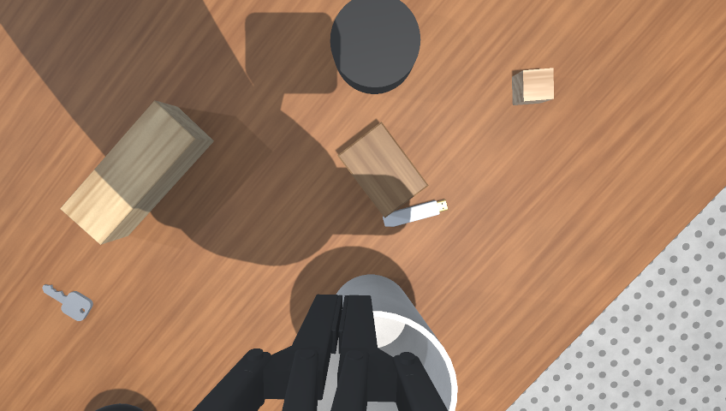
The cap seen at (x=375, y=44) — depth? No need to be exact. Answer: Close to 10 inches.
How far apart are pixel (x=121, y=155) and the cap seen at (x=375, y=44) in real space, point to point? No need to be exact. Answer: Just about 7 inches.
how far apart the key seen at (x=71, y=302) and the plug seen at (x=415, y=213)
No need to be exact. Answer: Somewhere around 11 inches.
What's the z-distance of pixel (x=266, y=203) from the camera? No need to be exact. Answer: About 11 inches from the camera.
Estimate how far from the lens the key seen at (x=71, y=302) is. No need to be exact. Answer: About 12 inches from the camera.
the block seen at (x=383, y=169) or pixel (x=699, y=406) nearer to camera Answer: The block seen at (x=383, y=169), I think.
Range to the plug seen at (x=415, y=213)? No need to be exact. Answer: 11 inches or so.
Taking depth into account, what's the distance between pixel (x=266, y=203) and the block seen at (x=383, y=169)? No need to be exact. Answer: I get 4 inches.
